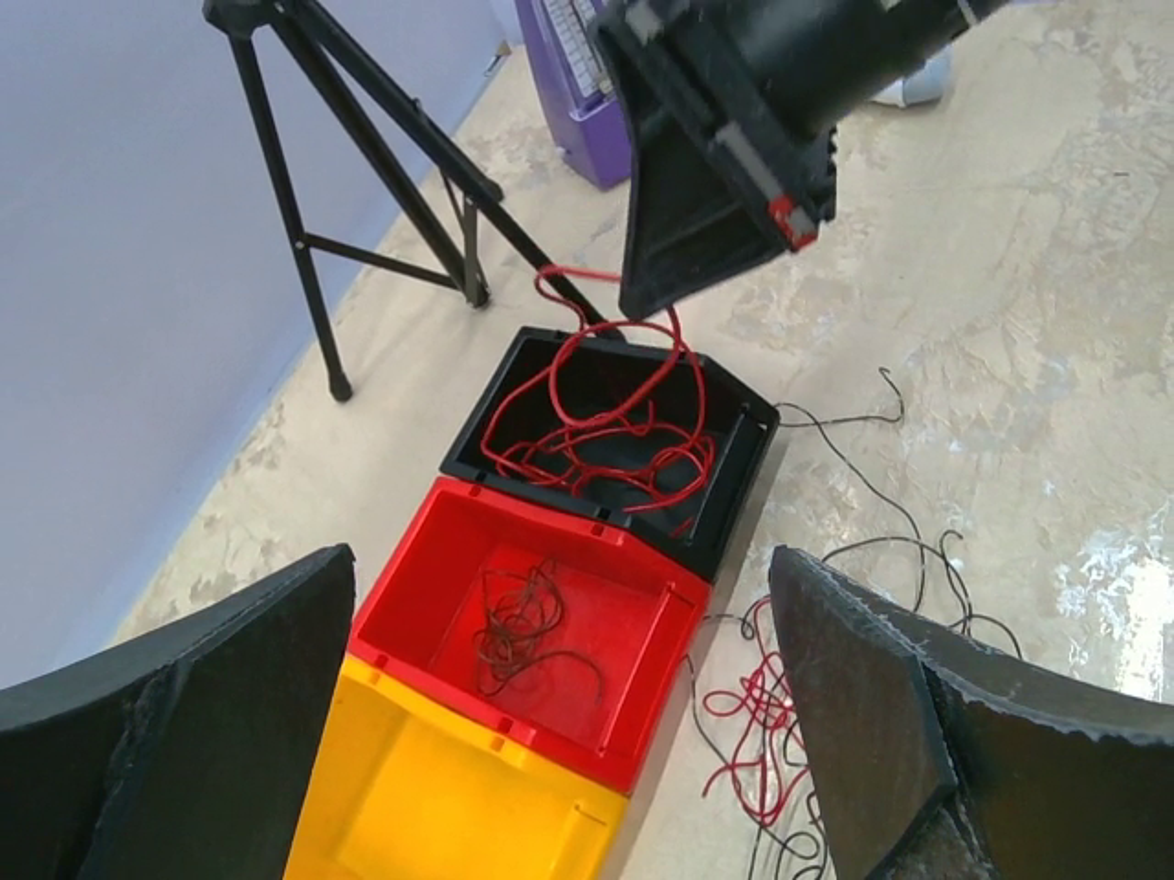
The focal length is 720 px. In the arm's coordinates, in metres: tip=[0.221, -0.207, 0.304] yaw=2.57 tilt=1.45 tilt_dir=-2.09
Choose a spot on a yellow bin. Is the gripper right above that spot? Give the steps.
Yellow bin: at (422, 796)
Going straight down, the gripper lands at: (776, 781)
Error right in the image: about -0.212 m
Error up in the image: about 0.003 m
Image right, in the arm's axes = (cos(yaw), sin(yaw)) = (cos(2.57), sin(2.57)) = (-0.841, 0.541)
Image up, in the arm's axes = (-sin(yaw), cos(yaw)) = (-0.541, -0.841)
Move = error right * image right + error up * image up = -0.212 * (-0.841, 0.541) + 0.003 * (-0.541, -0.841) = (0.177, -0.117) m
Target = tip + move = (0.221, -0.207) + (0.177, -0.117) = (0.398, -0.324) m
Distance to move = sqrt(0.177^2 + (-0.117)^2) = 0.212 m
Lined up (within 0.02 m)? 0.212 >= 0.02, so no
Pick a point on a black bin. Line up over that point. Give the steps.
Black bin: at (606, 371)
Going straight down, the gripper lands at: (776, 781)
Error right in the image: about -0.070 m
Error up in the image: about 0.249 m
Image right, in the arm's axes = (cos(yaw), sin(yaw)) = (cos(2.57), sin(2.57)) = (-0.841, 0.541)
Image up, in the arm's axes = (-sin(yaw), cos(yaw)) = (-0.541, -0.841)
Move = error right * image right + error up * image up = -0.070 * (-0.841, 0.541) + 0.249 * (-0.541, -0.841) = (-0.076, -0.247) m
Target = tip + move = (0.221, -0.207) + (-0.076, -0.247) = (0.145, -0.454) m
Distance to move = sqrt((-0.076)^2 + (-0.247)^2) = 0.258 m
Lined up before moving (within 0.02 m)? 0.258 >= 0.02, so no
